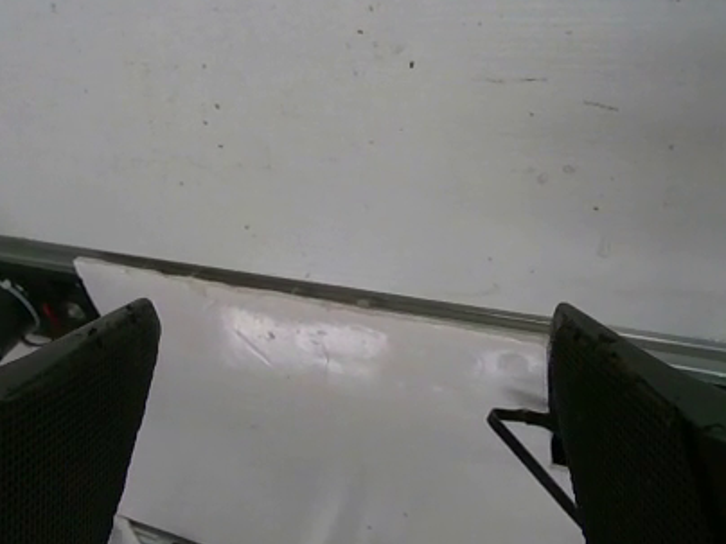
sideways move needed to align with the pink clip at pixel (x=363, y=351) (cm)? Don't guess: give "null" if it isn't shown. null
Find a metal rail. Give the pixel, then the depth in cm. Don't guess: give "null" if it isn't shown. (x=344, y=291), 49.3 cm
